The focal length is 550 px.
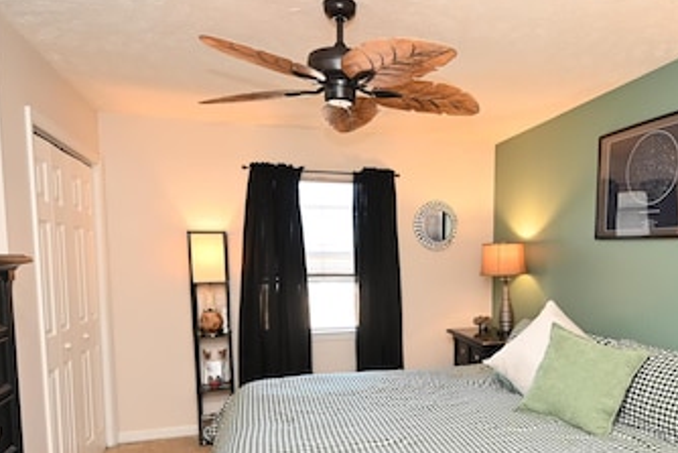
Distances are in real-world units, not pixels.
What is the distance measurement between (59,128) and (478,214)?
3.04m

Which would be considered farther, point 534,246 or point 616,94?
point 534,246

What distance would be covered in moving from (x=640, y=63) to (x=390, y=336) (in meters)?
2.69

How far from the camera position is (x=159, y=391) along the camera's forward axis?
14.2 ft

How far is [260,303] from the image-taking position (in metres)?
4.35

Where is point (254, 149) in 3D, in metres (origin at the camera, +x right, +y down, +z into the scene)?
(-0.59, -0.56, 4.50)

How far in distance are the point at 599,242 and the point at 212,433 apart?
3.00 metres

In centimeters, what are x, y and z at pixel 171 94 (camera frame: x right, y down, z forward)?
(-99, -79, 382)

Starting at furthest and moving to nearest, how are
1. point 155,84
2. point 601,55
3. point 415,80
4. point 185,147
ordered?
point 185,147
point 155,84
point 601,55
point 415,80

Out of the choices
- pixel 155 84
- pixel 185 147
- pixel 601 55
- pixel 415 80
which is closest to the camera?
pixel 415 80

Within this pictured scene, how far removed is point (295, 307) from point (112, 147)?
66.8 inches

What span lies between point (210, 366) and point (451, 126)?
2.61 meters

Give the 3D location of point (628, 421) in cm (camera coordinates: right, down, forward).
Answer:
(124, 83, 211)

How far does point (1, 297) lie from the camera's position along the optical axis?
220 centimetres

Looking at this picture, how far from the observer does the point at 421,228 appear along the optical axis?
4.66m

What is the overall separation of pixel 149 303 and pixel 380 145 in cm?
215

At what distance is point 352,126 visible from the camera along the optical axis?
263 cm

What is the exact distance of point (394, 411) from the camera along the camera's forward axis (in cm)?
244

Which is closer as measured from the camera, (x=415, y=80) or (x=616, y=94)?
(x=415, y=80)

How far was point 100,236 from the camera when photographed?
13.8 ft

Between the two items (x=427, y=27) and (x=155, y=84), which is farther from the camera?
(x=155, y=84)

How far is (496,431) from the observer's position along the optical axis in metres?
2.09

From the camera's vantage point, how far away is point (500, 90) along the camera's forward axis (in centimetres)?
337
